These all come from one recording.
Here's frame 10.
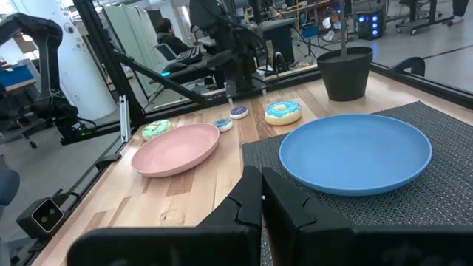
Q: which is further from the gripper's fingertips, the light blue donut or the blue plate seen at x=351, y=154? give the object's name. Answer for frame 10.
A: the light blue donut
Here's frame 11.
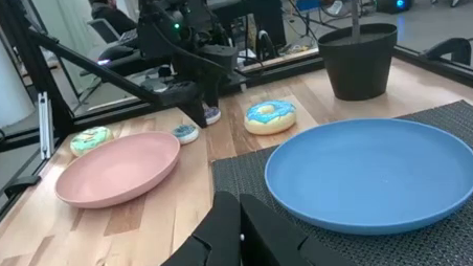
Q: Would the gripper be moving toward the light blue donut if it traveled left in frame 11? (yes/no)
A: no
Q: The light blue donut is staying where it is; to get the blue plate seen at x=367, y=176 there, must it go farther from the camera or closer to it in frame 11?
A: farther
